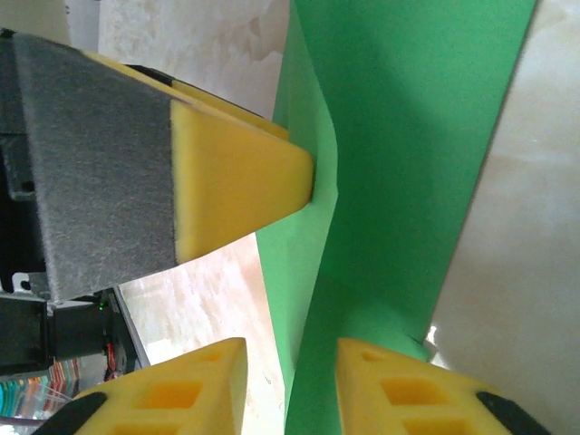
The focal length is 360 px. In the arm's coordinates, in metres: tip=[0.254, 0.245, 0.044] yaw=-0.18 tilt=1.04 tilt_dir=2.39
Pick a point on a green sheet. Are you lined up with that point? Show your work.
Green sheet: pixel (408, 77)
Spot straight below the gripper: (376, 335)
Offset right in the image ≈ 0.014 m
Offset up in the image ≈ 0.077 m
Image right, in the arm's axes = (cos(yaw), sin(yaw)) = (cos(-0.18), sin(-0.18)) = (0.984, -0.179)
Image up, in the arm's axes = (-sin(yaw), cos(yaw)) = (0.179, 0.984)
Move = offset right × image right + offset up × image up = 0.014 × (0.984, -0.179) + 0.077 × (0.179, 0.984) = (0.028, 0.073) m
New position = tip + move = (0.254, 0.245) + (0.028, 0.073) = (0.282, 0.318) m
Length of the move = √(0.028² + 0.073²) = 0.078 m
Lined up (within 0.02 m)? 0.078 ≥ 0.02, so no
